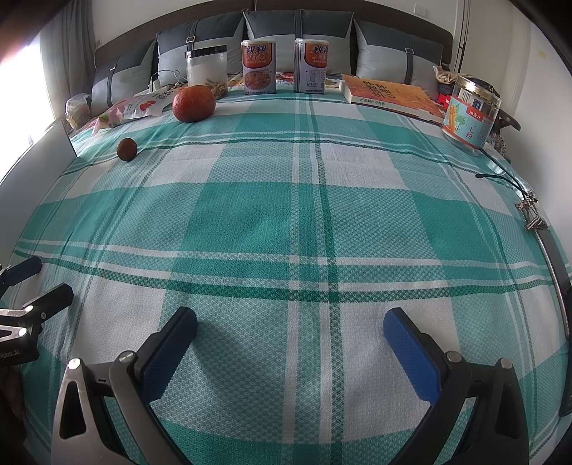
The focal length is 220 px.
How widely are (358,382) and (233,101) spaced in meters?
0.43

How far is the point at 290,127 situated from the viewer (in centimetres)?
24.4

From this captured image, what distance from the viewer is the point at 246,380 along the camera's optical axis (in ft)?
0.30

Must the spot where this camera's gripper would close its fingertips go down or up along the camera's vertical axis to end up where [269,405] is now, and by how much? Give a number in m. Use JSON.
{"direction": "down", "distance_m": 0.038}

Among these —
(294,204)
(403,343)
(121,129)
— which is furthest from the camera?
(121,129)

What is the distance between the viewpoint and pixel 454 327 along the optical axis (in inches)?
4.00

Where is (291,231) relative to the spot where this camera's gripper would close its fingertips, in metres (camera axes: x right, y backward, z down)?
(0.000, -0.015, -0.046)

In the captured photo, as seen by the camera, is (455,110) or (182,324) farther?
(455,110)

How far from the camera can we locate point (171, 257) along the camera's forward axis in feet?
0.43

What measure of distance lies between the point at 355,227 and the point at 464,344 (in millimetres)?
111

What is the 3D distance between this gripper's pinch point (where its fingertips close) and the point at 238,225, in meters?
0.07

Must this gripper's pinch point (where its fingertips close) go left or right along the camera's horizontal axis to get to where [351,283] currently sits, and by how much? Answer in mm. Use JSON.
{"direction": "right", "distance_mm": 35}

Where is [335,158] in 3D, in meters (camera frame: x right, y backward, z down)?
(0.045, -0.200, -0.086)

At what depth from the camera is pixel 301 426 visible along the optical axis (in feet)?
0.25

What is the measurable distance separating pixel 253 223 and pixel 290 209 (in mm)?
29

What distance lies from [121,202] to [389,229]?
0.785 ft

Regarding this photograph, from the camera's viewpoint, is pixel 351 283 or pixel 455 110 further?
pixel 455 110

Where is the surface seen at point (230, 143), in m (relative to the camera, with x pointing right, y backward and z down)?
(-0.066, -0.220, -0.114)

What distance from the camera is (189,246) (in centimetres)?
13.7

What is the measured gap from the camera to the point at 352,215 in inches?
6.05

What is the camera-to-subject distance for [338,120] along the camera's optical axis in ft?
0.88

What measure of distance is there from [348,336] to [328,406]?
3.8 centimetres

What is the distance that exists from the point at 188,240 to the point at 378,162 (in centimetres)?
19.0

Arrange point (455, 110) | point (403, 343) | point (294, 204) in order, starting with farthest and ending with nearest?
1. point (455, 110)
2. point (294, 204)
3. point (403, 343)

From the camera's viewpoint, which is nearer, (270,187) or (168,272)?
(168,272)

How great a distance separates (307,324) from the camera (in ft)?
0.36

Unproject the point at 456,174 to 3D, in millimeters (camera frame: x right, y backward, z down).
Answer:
(204, -202, -88)
